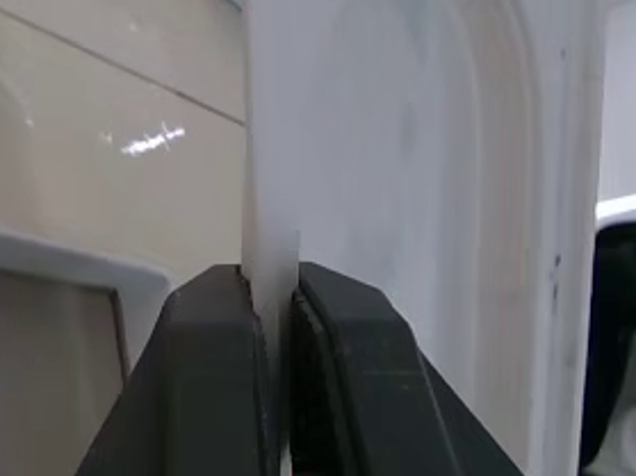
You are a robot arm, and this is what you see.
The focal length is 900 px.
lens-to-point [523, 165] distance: 6.2 inches
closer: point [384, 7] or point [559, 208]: Point [384, 7]
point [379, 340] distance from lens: 3.1 inches
